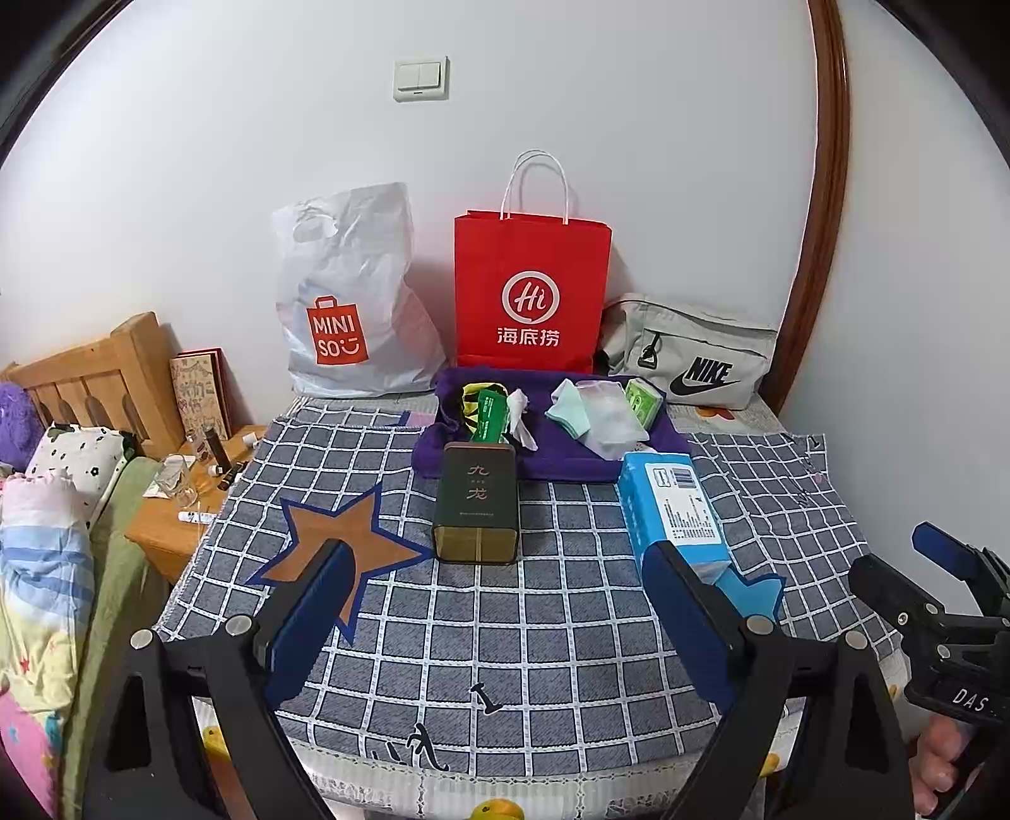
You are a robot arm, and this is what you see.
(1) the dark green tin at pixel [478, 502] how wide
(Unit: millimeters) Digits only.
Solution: 77
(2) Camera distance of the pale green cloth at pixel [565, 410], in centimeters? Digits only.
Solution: 52.2
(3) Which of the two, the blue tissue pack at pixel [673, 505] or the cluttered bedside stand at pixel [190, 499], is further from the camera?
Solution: cluttered bedside stand
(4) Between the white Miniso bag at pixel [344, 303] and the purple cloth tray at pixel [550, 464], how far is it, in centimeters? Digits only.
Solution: 33.6
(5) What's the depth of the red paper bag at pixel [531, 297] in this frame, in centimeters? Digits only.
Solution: 55.1
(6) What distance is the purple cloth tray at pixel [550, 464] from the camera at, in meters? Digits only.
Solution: 0.455
